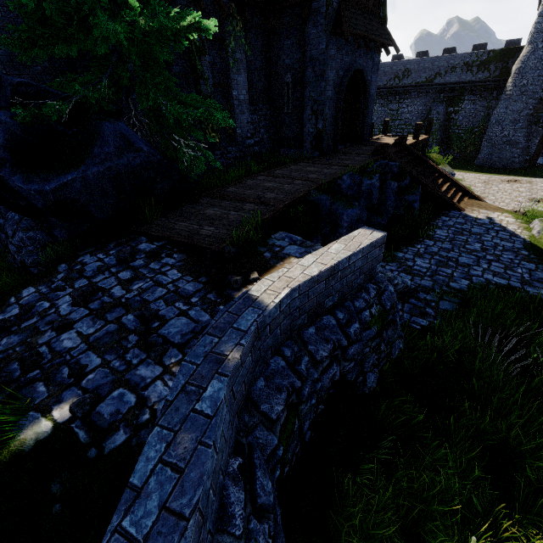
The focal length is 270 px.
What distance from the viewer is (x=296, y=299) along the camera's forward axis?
3.47 m

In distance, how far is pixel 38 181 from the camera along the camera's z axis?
5027 millimetres

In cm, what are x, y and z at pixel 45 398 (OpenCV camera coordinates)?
(-237, 133, 285)

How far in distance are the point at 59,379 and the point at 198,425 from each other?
2178 mm

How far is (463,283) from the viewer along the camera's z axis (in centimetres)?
759

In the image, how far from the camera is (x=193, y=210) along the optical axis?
25.0ft

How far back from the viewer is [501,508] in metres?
3.48

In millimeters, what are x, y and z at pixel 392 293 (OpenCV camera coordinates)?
(2166, 388, 4863)

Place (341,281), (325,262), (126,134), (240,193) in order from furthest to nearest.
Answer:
(240,193) → (126,134) → (341,281) → (325,262)

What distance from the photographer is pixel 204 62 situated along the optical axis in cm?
1045

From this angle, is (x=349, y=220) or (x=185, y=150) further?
(x=349, y=220)

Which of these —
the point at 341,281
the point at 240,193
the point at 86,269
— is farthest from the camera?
the point at 240,193

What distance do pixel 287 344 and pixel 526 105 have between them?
36130mm

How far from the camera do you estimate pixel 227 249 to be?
5.34 m

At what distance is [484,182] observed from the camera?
22656mm

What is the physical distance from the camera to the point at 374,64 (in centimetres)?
1518

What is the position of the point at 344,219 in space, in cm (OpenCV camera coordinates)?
(216, -156, 809)

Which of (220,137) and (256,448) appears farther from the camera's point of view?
(220,137)

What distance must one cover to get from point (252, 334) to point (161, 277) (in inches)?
110

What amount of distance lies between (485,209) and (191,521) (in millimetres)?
15562

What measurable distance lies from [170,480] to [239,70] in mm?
14257

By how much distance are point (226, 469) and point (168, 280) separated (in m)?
3.24

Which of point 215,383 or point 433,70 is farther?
point 433,70
